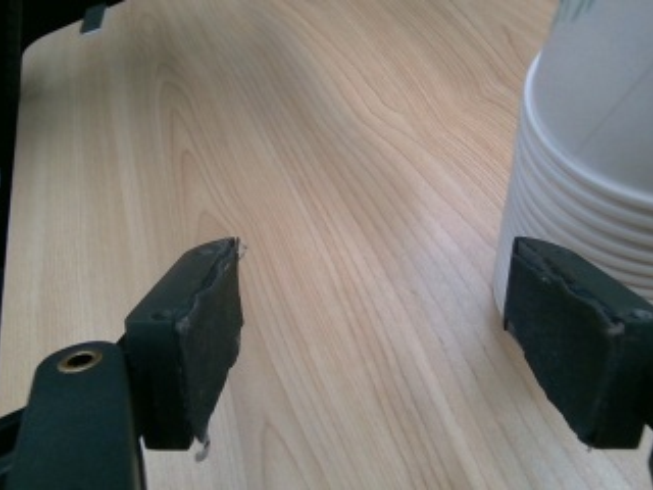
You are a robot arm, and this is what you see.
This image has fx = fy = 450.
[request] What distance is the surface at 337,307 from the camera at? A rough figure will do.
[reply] 21 centimeters
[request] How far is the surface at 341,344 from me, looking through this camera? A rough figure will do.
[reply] 20 centimeters
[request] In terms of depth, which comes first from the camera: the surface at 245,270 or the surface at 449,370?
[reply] The surface at 449,370
